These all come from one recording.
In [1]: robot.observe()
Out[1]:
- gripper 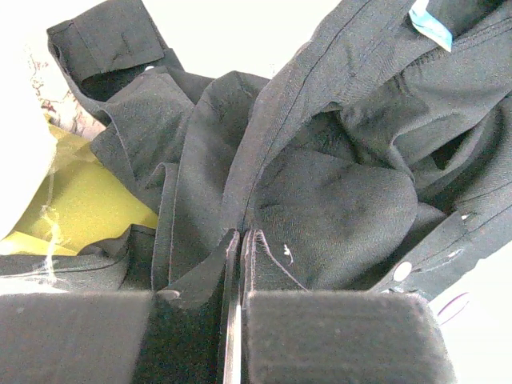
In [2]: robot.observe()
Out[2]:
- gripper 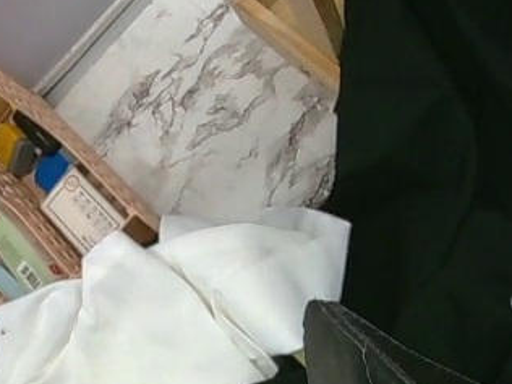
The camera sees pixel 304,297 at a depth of 422 millimetres.
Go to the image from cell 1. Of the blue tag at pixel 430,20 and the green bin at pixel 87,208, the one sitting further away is the green bin.
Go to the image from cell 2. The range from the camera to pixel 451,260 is 465 millimetres.
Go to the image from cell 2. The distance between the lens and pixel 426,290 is 460 millimetres.
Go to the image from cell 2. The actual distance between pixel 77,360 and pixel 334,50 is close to 327 millimetres.
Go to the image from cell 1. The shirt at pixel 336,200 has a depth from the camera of 214 millimetres.
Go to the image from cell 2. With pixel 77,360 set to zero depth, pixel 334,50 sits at 124 millimetres.
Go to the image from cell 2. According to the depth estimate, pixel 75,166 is 646 millimetres from the camera.
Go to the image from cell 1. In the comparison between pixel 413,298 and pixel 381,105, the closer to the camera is pixel 413,298.
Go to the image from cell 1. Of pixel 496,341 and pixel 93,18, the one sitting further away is pixel 496,341.
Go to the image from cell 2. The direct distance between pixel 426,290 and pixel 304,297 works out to 96 millimetres.
